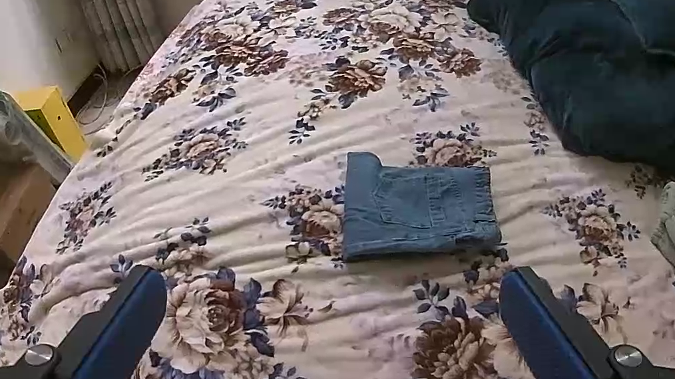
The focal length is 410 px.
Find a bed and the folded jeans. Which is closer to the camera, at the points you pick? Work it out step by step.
Bed: at (259, 110), depth ≈ 94.2 cm
Folded jeans: at (419, 206), depth ≈ 69.2 cm
Compare the depths: 69.2 < 94.2
Closer to the camera: folded jeans
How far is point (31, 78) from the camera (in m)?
1.446
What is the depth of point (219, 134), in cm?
89.1
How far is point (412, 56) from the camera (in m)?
1.086
